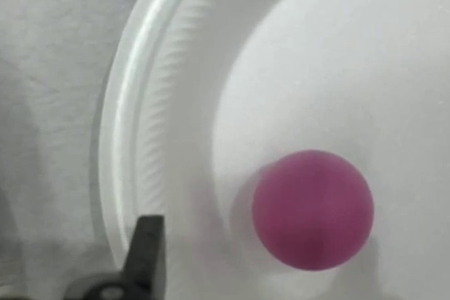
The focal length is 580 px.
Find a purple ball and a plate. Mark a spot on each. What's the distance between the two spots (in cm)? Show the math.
Purple ball: at (312, 208), depth ≈ 19.0 cm
Plate: at (436, 24), depth ≈ 20.4 cm
Offset across the image ≈ 7.8 cm
Depth offset = 20.4 - 19.0 = 1.4 cm
Total distance = √(offset across the image² + depth offset²) = √(7.8² + 1.4²) = 7.9 cm
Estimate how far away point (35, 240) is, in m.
0.21
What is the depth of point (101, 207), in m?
0.21
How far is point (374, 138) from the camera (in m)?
0.21
